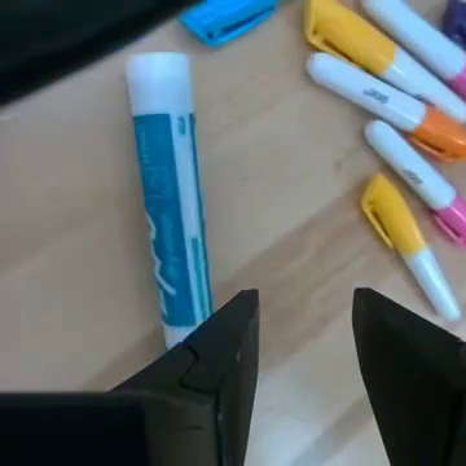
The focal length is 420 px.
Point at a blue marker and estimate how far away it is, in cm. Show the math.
Location: (158, 71)
Edges: (146, 201), (201, 196)
Span in the image = sqrt((201 - 146)**2 + (201 - 196)**2) = 55 px
Actual span ~ 1.6 cm
Distance = focal length * actual span / span in the image = 420 * 1.6 / 55 = 12.2 cm
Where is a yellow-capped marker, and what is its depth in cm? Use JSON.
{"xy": [386, 207], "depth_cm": 17.0}
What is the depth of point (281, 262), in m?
0.161
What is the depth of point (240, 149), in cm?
14.6
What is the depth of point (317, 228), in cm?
16.6
